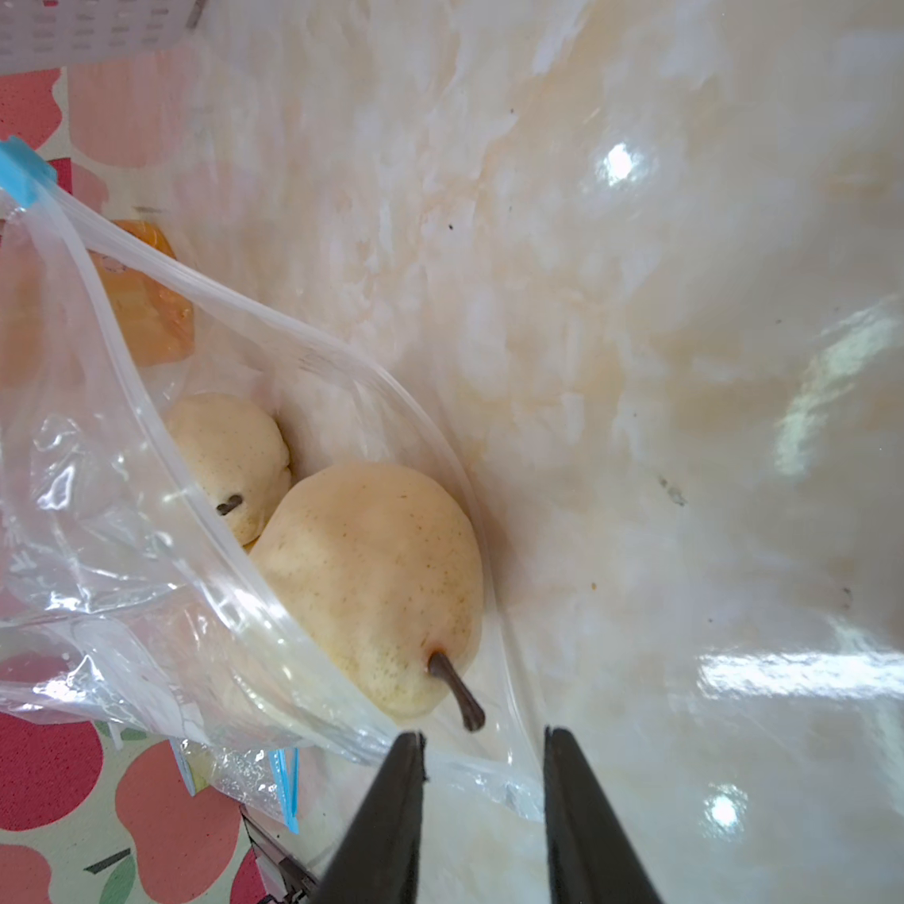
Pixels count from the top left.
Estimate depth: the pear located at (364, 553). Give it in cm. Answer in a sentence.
From where the picture was taken, the pear located at (364, 553) is about 13.3 centimeters away.
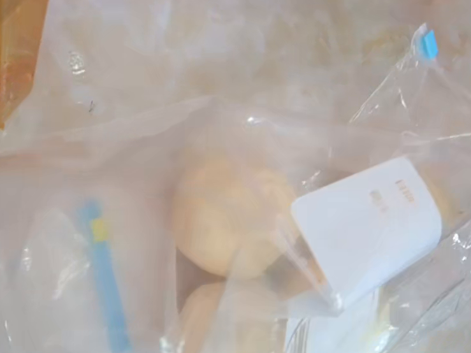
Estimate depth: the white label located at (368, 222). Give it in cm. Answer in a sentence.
From where the picture was taken, the white label located at (368, 222) is about 19.5 centimeters away.
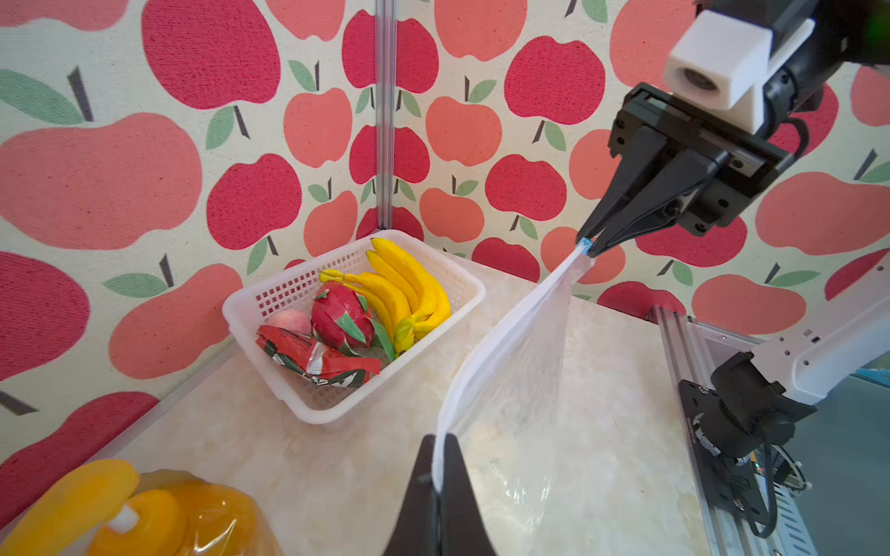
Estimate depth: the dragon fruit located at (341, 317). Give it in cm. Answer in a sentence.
From where the picture was taken, the dragon fruit located at (341, 317) is about 48.3 centimeters away.
